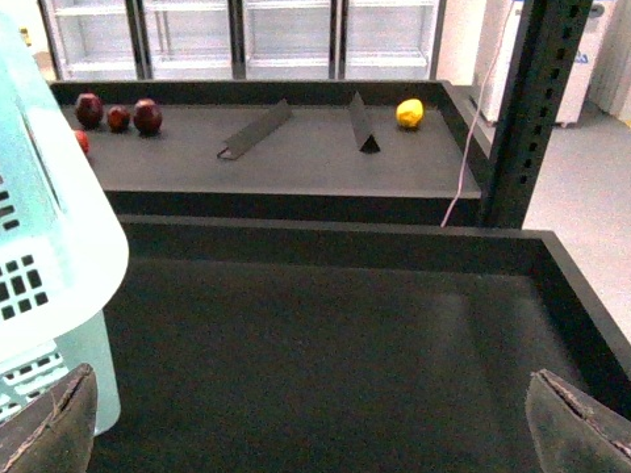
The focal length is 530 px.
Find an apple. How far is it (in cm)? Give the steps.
Pixel: (88, 104)
Edges: (89, 93), (89, 128)
Span in the image = 128 - 93 = 35 px
True span ~ 8.9 cm
Depth = focal length * true span / span in the image = 530 * 8.9 / 35 = 134.8 cm
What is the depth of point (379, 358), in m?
0.690
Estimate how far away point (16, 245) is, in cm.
44.2
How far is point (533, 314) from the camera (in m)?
0.755
